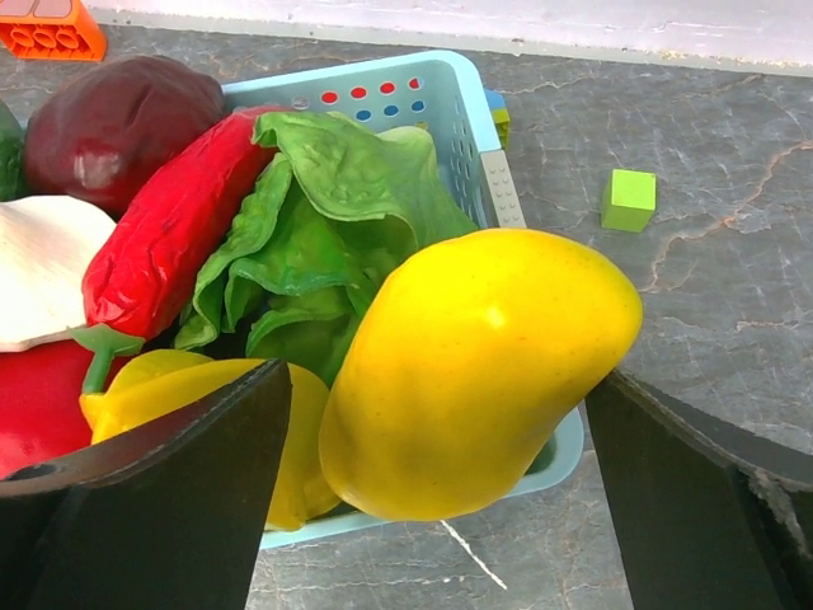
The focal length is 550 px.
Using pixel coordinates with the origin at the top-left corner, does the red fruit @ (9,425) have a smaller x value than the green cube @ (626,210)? yes
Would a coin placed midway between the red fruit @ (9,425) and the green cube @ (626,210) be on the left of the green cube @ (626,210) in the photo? yes
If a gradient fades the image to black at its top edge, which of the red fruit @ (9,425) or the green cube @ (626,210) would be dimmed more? the green cube
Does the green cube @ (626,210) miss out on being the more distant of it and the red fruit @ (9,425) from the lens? no
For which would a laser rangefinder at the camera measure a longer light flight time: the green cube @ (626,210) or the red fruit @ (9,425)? the green cube
